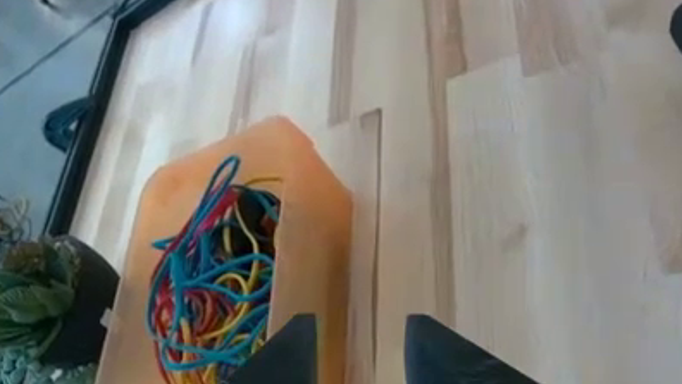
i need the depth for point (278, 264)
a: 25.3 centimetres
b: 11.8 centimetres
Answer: a
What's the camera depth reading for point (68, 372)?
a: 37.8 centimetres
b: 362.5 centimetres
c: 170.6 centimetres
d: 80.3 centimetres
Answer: a
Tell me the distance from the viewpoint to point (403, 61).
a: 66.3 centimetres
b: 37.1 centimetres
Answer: b
